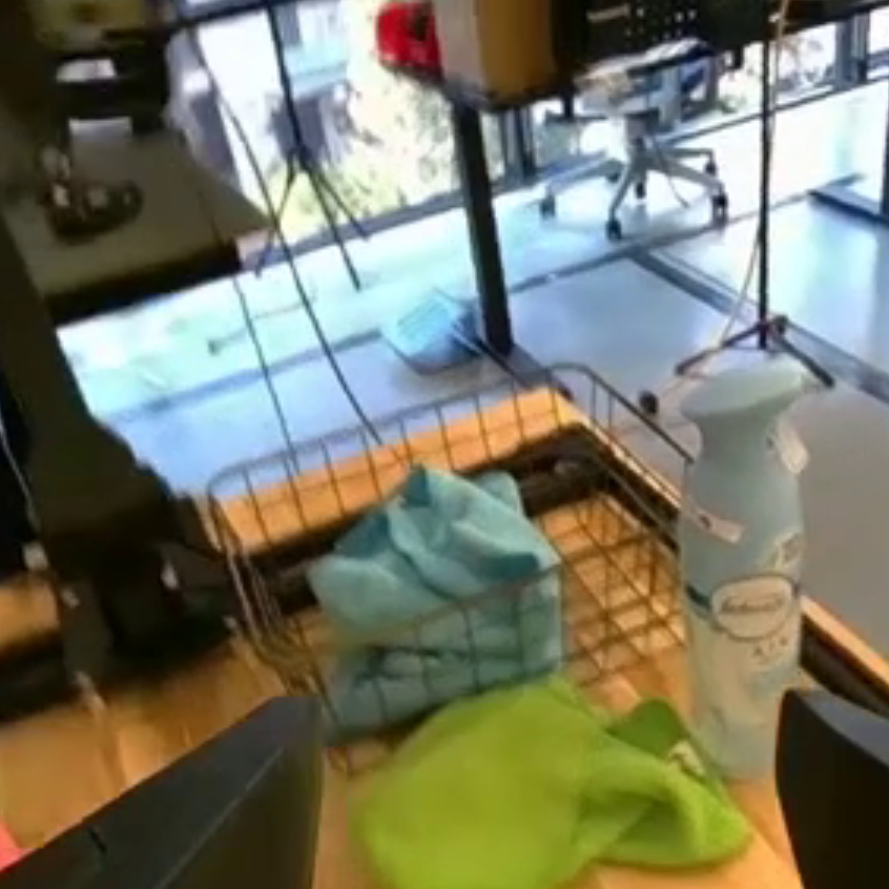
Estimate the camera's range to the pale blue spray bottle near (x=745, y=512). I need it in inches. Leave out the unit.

18.4

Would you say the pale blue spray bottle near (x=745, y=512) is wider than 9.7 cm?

no

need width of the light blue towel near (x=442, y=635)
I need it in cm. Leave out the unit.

13.8

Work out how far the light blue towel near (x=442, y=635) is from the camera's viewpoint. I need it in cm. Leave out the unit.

60.2

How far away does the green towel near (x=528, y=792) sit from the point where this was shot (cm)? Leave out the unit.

56.4

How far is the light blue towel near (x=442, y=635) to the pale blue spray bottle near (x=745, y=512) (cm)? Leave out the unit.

20.6

